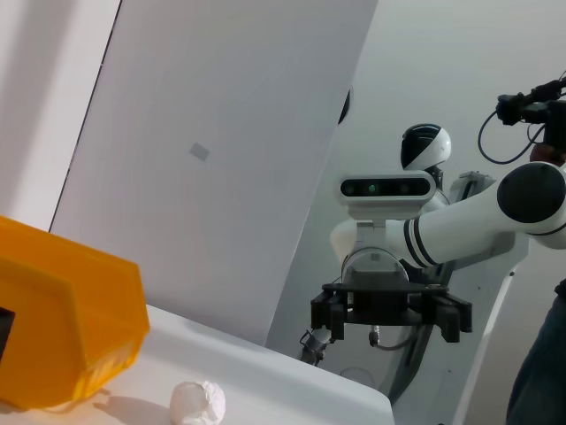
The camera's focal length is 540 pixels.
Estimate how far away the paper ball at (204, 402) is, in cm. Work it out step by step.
Physical size ~ 5.2 cm
Endpoints: (170, 402), (225, 402)
Apparent size = 225 - 170 = 55 px
Distance from the camera = focal length * physical size / apparent size = 540 * 5.2 / 55 = 51.1 cm
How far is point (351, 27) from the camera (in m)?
0.861
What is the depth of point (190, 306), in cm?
90.4
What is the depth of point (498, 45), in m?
2.328
